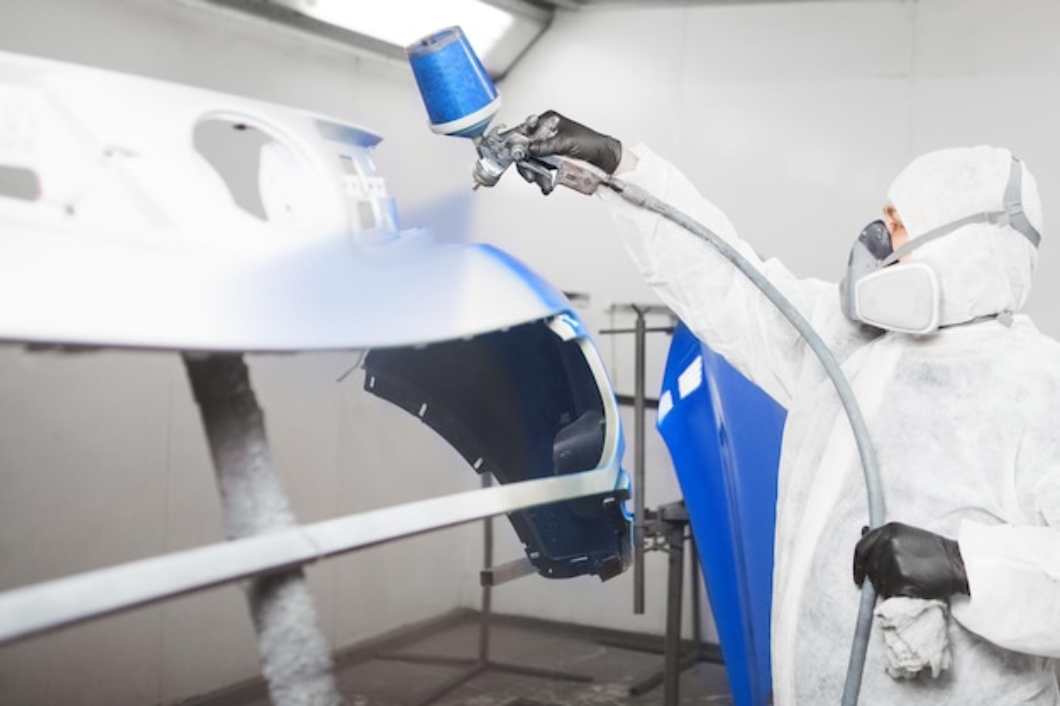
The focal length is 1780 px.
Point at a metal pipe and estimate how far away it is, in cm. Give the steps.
Position in the image: (637, 463)
Edges: (637, 307), (637, 612)
Span in the image = 612 - 307 = 305 px
True span ~ 85.2 cm
Distance = focal length * true span / span in the image = 1780 * 85.2 / 305 = 497.2 cm
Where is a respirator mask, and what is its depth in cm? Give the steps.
Position in the image: (913, 281)
Edges: (844, 314), (1020, 200)
Span in the image = sqrt((1020 - 844)**2 + (314 - 200)**2) = 210 px
True span ~ 32.6 cm
Distance = focal length * true span / span in the image = 1780 * 32.6 / 210 = 276.3 cm
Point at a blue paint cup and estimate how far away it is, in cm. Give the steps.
Position in the image: (452, 83)
Edges: (430, 34), (478, 136)
Span in the image = sqrt((478 - 430)**2 + (136 - 34)**2) = 113 px
True span ~ 15.5 cm
Distance = focal length * true span / span in the image = 1780 * 15.5 / 113 = 244.2 cm
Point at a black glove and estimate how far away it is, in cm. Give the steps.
Position in the image: (910, 562)
Edges: (854, 551), (967, 576)
Span in the image = sqrt((967 - 854)**2 + (576 - 551)**2) = 116 px
True span ~ 17.1 cm
Distance = focal length * true span / span in the image = 1780 * 17.1 / 116 = 262.4 cm
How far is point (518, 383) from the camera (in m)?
2.51
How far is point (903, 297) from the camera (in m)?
2.76
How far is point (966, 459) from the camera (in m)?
2.76
